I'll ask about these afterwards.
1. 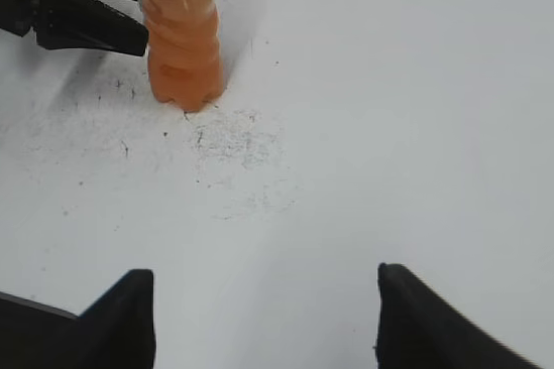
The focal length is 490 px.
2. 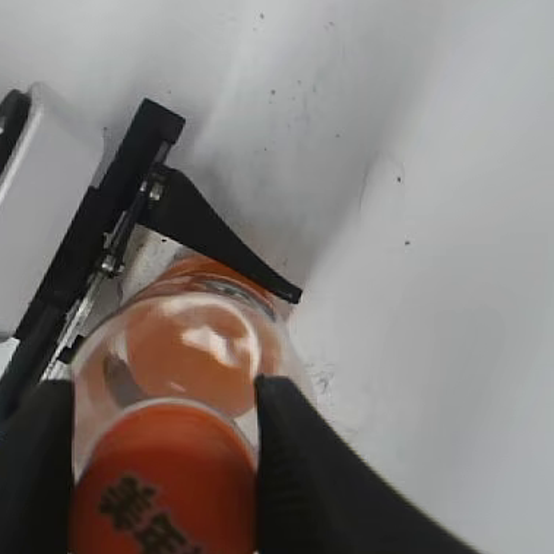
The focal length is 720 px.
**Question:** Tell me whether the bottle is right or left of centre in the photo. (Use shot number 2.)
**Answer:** Left

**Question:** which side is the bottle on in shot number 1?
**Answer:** Left

